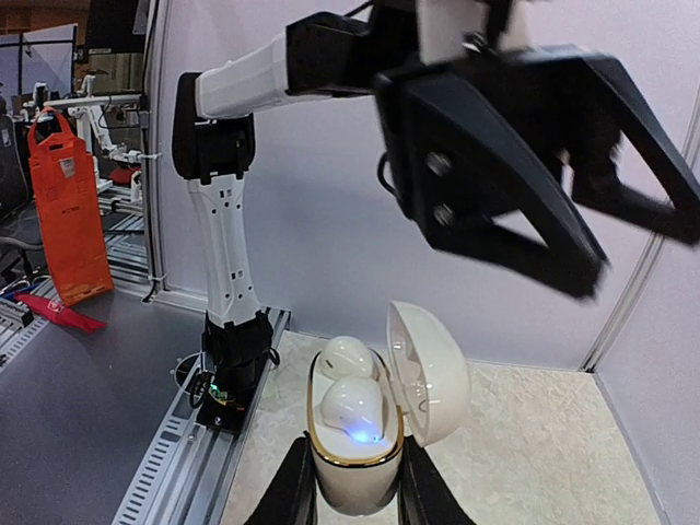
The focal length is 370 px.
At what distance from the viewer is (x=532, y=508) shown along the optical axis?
42.6 cm

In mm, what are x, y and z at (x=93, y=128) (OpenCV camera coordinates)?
(-838, -430, 960)

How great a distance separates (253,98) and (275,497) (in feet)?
1.06

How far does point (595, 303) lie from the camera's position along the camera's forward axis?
2.301ft

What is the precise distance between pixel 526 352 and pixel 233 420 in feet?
2.08

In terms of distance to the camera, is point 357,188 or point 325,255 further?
point 325,255

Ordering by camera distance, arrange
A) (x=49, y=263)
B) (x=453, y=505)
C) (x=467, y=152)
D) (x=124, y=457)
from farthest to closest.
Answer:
(x=49, y=263) → (x=124, y=457) → (x=467, y=152) → (x=453, y=505)

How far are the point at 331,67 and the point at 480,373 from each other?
641 millimetres

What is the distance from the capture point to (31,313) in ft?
1.82

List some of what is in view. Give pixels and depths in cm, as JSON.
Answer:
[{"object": "charging case", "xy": [350, 480], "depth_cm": 7.2}]

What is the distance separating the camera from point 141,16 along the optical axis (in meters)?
0.59

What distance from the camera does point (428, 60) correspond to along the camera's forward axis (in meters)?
0.13

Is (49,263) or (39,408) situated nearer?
(39,408)

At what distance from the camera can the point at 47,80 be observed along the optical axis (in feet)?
9.00

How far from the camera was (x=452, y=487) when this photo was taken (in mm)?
457

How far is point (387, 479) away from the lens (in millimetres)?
76

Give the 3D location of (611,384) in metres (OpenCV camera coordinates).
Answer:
(0.594, 0.282, 0.677)

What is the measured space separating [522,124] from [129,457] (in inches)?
22.08
